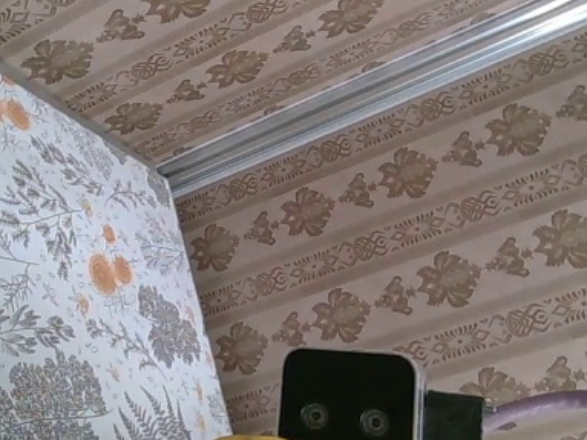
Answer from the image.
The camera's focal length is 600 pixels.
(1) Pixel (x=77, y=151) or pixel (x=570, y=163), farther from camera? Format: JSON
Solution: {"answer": "pixel (x=570, y=163)"}
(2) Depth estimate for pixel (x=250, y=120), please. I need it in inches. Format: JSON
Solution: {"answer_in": 31.2}
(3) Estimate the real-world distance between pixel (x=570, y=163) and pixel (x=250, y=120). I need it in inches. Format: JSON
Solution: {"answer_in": 15.3}
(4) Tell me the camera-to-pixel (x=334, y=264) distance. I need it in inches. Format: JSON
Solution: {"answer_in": 29.9}
